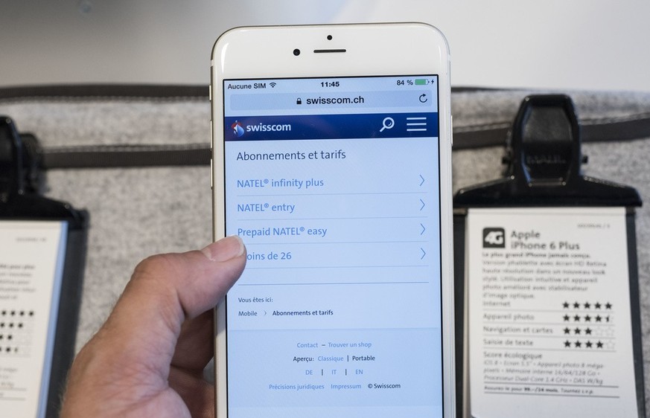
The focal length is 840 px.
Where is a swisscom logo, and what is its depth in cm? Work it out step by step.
Location: (258, 128)
Edge pixels: (231, 129), (290, 127)
Apparent size = sqrt((290 - 231)^2 + (129 - 127)^2) = 59 px
Real size: about 2.0 cm
Distance = focal length * real size / apparent size = 840 * 2.0 / 59 = 28.5 cm
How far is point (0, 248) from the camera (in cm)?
31.6
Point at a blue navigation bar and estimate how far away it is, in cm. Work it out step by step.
Location: (332, 126)
Edge pixels: (223, 127), (436, 124)
Apparent size = sqrt((436 - 223)^2 + (127 - 124)^2) = 213 px
Real size: about 7.1 cm
Distance = focal length * real size / apparent size = 840 * 7.1 / 213 = 28.0 cm
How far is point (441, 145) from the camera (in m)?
0.277
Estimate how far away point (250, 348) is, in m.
0.273
